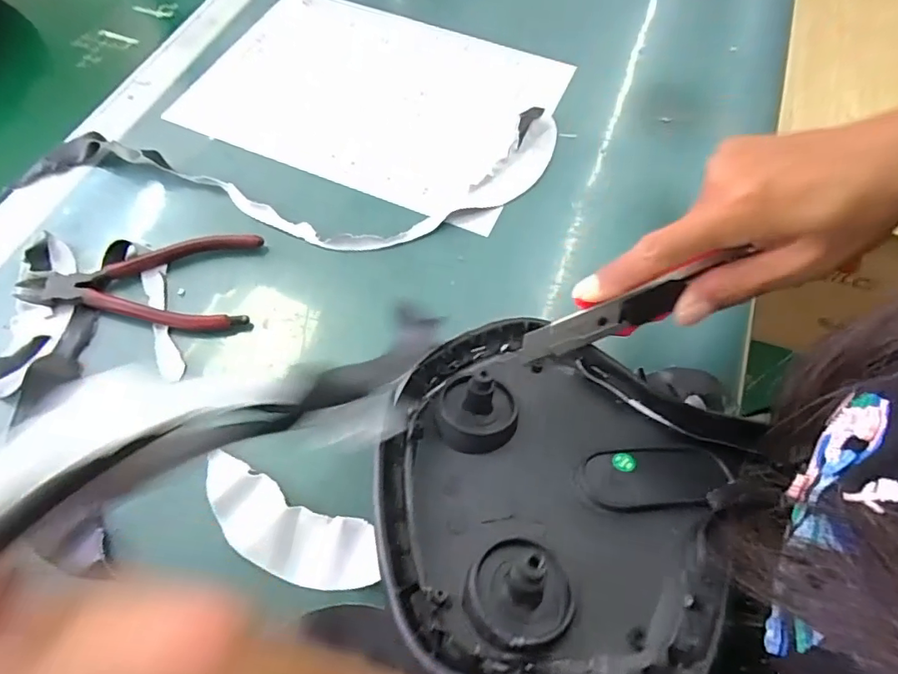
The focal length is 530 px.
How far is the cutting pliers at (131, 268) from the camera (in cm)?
35.6
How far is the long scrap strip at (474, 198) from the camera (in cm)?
39.2
